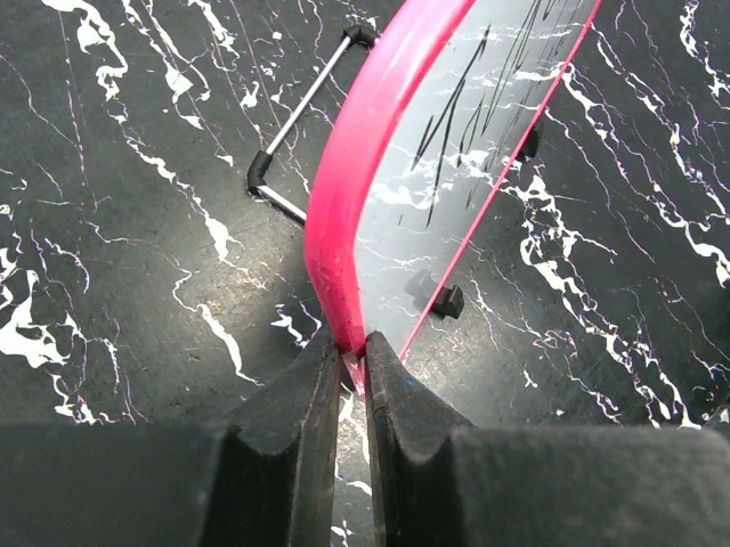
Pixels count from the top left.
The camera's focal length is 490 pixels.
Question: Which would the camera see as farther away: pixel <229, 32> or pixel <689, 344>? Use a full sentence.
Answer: Of pixel <229, 32> and pixel <689, 344>, the more remote from the camera is pixel <689, 344>.

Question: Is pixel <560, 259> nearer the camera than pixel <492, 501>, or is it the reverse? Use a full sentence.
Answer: Of pixel <492, 501> and pixel <560, 259>, the one nearer the lens is pixel <492, 501>.

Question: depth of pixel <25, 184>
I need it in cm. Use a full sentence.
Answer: The distance between the lens and pixel <25, 184> is 29.2 centimeters.

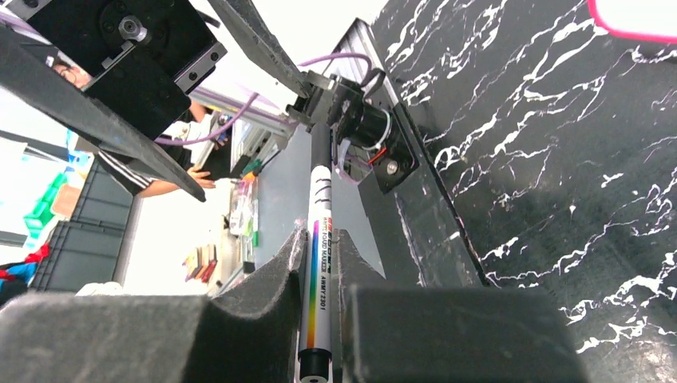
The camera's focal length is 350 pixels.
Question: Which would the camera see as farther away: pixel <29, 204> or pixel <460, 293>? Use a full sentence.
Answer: Of pixel <29, 204> and pixel <460, 293>, the more remote from the camera is pixel <29, 204>.

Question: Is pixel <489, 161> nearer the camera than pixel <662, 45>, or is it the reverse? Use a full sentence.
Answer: Of pixel <662, 45> and pixel <489, 161>, the one nearer the lens is pixel <662, 45>.

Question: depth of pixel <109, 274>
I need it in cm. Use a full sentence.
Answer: The distance between the lens and pixel <109, 274> is 199.1 centimeters.

